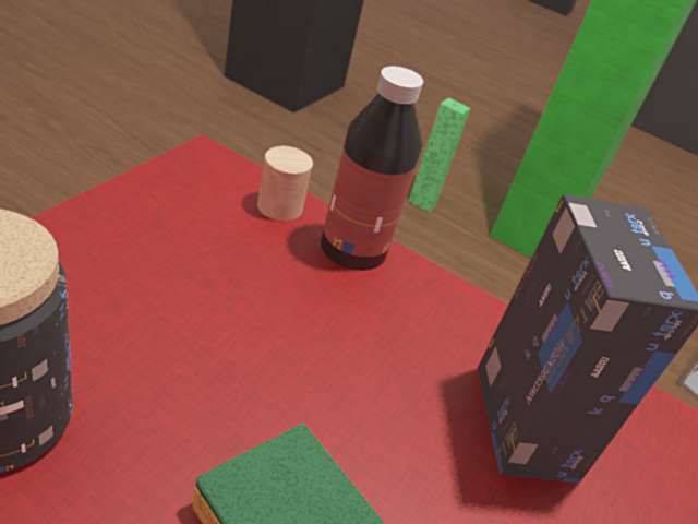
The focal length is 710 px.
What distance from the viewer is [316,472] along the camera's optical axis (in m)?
0.392

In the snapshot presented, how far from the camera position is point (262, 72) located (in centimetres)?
202.0

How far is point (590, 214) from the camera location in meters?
0.410

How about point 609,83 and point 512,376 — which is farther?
point 609,83

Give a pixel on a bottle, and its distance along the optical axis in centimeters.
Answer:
(374, 174), 51.8 centimeters

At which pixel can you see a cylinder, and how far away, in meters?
[284,182], 0.580 meters

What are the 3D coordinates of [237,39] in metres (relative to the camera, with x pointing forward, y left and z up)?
(2.013, 0.318, 0.631)

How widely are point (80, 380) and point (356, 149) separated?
0.801ft

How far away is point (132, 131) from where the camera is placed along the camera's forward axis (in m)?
1.782

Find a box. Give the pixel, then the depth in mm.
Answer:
(584, 337), 373 mm

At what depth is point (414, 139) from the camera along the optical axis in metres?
0.515

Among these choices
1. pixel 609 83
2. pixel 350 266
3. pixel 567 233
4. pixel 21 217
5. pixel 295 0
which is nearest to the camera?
pixel 21 217

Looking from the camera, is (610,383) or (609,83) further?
(609,83)

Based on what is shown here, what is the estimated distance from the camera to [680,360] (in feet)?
5.120

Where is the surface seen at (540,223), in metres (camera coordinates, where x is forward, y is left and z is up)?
(1.674, -0.452, 0.092)

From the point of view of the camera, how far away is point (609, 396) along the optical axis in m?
0.405

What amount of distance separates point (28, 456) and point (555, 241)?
1.053ft

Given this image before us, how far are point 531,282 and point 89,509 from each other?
0.289m

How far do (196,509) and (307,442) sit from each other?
0.228ft

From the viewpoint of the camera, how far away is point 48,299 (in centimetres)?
33.9
